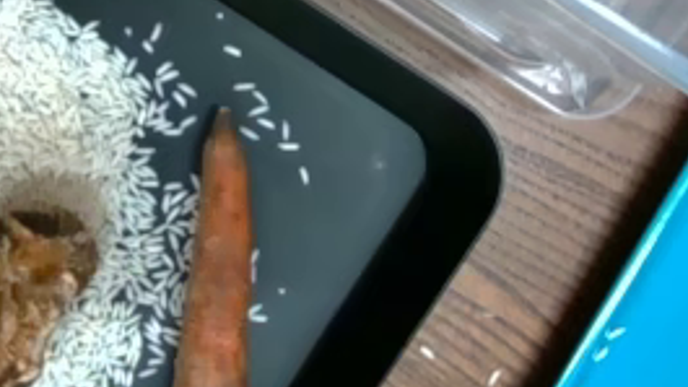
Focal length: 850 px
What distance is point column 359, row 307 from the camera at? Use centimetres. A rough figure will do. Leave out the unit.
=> 30
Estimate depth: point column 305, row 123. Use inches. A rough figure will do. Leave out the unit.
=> 11
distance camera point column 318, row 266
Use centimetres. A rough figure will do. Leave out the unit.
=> 29
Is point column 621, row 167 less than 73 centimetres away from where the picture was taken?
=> Yes.
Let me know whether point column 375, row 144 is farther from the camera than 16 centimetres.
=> Yes.
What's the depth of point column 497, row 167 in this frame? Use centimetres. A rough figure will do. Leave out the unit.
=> 27
